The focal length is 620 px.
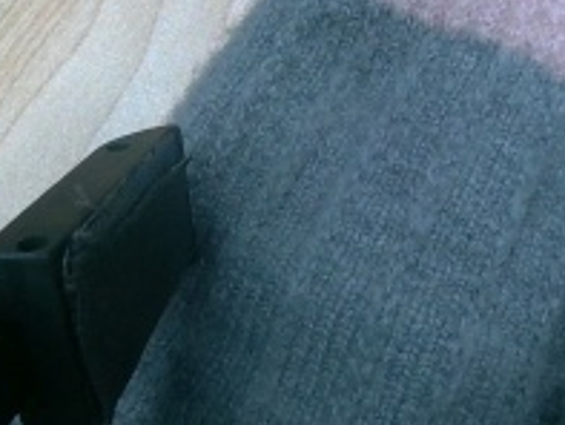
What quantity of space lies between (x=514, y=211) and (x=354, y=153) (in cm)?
2.4

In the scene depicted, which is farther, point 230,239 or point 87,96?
point 87,96

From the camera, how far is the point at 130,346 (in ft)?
0.26

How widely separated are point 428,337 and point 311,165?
0.096ft

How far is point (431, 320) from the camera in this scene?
0.274 ft

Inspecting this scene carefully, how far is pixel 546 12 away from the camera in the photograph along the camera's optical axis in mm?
89

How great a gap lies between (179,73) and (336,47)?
4.6cm

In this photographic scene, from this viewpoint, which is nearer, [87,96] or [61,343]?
[61,343]

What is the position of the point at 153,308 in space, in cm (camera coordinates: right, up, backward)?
(-1.6, -1.2, -8.4)

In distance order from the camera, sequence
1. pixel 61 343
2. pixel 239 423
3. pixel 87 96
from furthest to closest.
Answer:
pixel 87 96
pixel 239 423
pixel 61 343

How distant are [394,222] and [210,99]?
0.04 m

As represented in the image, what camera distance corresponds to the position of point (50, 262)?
2.61 inches

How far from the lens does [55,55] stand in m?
0.13

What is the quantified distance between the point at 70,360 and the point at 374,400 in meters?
0.04

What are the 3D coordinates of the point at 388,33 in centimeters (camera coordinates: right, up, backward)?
(1.6, 2.7, -9.0)

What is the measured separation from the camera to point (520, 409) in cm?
8.3

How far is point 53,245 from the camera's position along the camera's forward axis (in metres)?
0.07

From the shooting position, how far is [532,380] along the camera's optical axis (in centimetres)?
8.3

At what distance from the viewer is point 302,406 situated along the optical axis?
0.284 feet

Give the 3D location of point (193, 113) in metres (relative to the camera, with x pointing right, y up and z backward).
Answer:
(-0.014, 0.016, -0.101)

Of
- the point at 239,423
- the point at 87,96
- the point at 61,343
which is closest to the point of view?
the point at 61,343

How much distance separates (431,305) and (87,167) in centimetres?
4.9

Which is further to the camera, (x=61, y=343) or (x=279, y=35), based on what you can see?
(x=279, y=35)
